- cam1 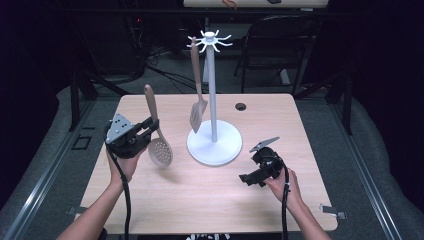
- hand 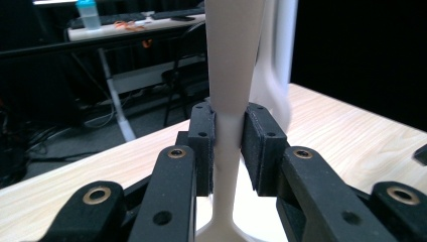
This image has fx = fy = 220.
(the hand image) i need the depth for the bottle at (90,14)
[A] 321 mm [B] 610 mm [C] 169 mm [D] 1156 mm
D
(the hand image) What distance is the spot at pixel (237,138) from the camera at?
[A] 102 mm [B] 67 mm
A
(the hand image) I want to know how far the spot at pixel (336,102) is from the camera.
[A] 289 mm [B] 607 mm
B
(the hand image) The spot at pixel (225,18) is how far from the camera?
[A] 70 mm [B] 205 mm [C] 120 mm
A
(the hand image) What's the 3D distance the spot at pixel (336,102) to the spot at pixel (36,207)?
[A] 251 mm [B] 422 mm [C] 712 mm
C
